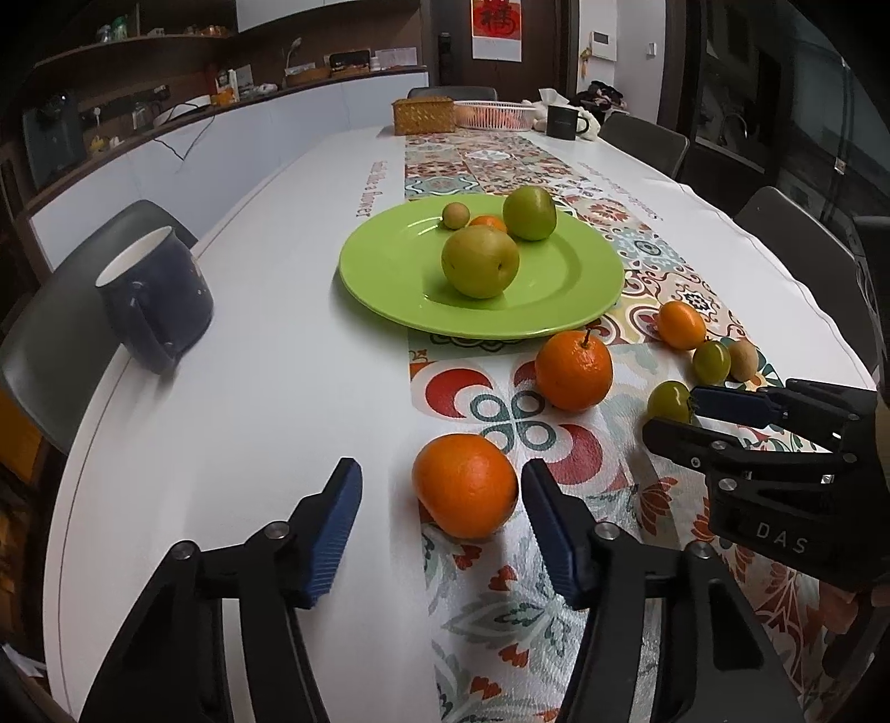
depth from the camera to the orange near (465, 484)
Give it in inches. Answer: About 4.4 inches from the camera.
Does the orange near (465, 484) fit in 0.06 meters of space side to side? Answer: yep
